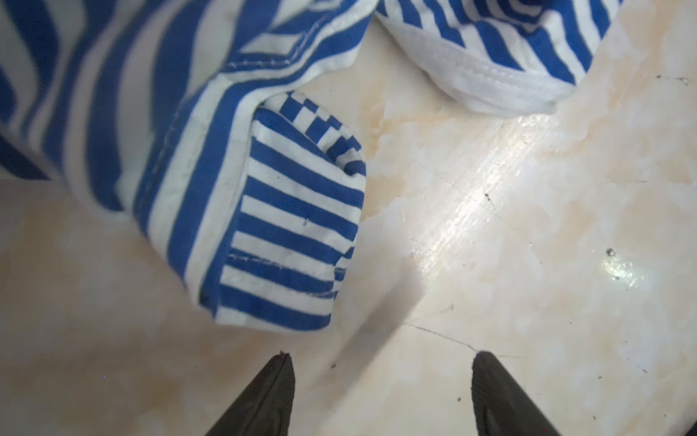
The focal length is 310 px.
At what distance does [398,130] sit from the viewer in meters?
0.108

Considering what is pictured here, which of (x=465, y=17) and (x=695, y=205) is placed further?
(x=695, y=205)

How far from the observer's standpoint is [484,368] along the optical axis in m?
0.084

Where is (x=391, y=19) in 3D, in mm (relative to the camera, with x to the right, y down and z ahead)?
(14, -57, 90)

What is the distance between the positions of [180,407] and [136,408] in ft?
0.046

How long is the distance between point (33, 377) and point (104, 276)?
0.130 feet

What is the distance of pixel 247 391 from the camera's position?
80 mm

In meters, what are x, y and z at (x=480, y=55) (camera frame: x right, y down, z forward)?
(0.039, -0.045, 0.084)

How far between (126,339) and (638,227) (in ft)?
0.693

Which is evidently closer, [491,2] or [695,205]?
[491,2]

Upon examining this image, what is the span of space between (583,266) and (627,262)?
24 mm

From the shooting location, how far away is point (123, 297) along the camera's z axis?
0.370 ft

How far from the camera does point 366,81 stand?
10.4 cm

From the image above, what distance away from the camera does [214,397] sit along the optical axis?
4.87 inches

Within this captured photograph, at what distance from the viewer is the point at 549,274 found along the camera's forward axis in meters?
0.127

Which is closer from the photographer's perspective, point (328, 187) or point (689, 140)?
point (328, 187)

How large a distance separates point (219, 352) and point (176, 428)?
3.2 cm

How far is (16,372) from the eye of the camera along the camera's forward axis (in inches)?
4.53

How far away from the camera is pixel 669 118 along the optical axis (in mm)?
116

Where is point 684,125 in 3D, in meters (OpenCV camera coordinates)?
(0.149, -0.038, 0.118)

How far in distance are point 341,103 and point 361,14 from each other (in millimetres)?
28
